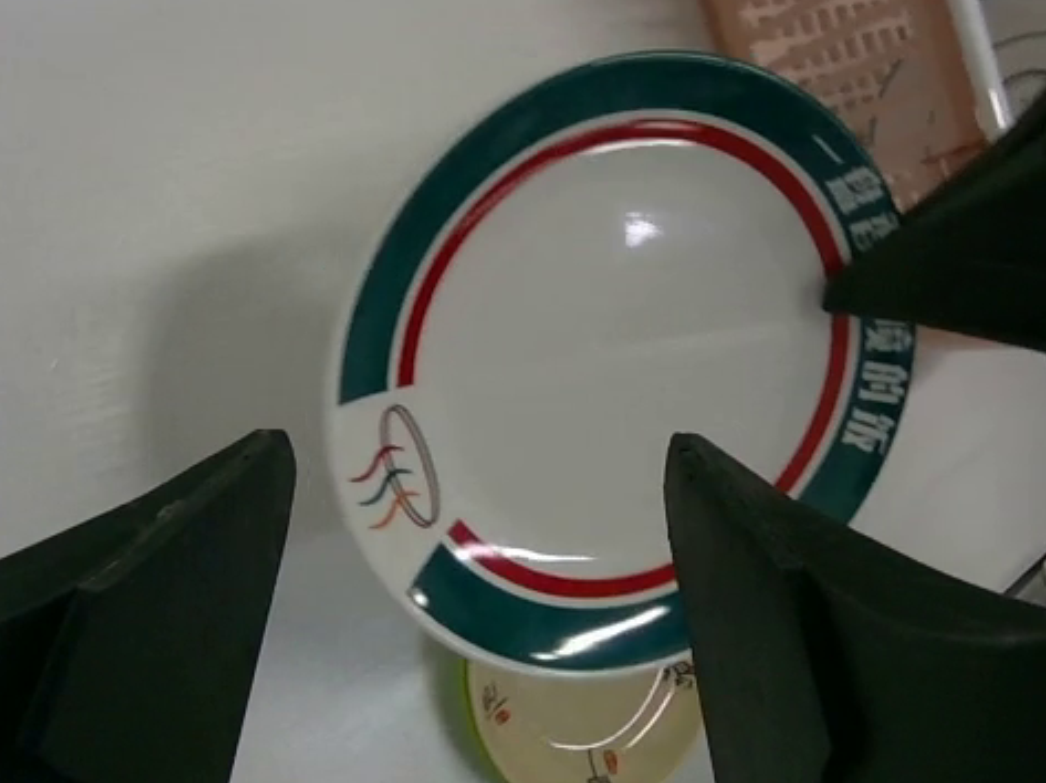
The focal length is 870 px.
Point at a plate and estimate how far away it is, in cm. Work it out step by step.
Pixel: (593, 286)
Edge pixels: (369, 561), (865, 158)
Apparent size = √((865 − 369)² + (561 − 158)²) = 639 px
Real size ≈ 18.8 cm
Distance from the camera = focal length × real size ÷ apparent size = 870 × 18.8 ÷ 639 = 25.6 cm
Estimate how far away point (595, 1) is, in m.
0.496
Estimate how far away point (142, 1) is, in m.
0.367
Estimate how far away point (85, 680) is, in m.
0.076
